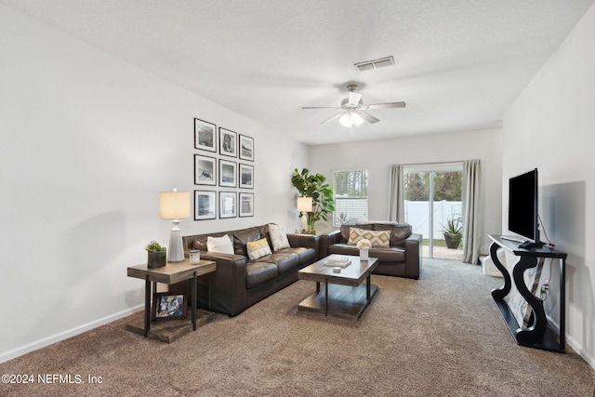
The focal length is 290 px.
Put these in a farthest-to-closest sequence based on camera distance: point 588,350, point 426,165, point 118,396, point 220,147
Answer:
point 426,165, point 220,147, point 588,350, point 118,396

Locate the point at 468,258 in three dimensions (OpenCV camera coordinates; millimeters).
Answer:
(3425, 1195, 5816)

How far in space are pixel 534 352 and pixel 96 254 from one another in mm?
3995

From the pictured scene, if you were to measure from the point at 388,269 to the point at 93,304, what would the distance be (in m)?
4.03

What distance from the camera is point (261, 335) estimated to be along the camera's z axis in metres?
2.68

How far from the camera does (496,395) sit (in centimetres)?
186

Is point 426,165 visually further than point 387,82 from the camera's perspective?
Yes

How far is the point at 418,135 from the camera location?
6371mm

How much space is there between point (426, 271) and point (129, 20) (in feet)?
17.6

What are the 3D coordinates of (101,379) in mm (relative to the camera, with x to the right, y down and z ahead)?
(-1354, 1254, 2004)

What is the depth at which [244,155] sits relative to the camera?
16.3 ft

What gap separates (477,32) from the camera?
99.1 inches

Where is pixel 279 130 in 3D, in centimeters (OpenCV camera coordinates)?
(-37, -140, 597)

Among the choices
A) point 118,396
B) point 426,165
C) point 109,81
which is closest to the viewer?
point 118,396

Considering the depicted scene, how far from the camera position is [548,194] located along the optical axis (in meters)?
3.04

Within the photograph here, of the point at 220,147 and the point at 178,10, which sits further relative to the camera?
the point at 220,147

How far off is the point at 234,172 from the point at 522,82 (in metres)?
4.11

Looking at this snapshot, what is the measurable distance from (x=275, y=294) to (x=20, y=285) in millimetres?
2520

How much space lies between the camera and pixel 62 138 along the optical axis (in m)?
2.57

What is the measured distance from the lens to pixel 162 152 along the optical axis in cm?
353

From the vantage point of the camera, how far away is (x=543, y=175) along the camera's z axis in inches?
124

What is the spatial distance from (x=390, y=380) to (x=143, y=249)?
2802 millimetres

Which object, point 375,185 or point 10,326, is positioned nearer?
point 10,326
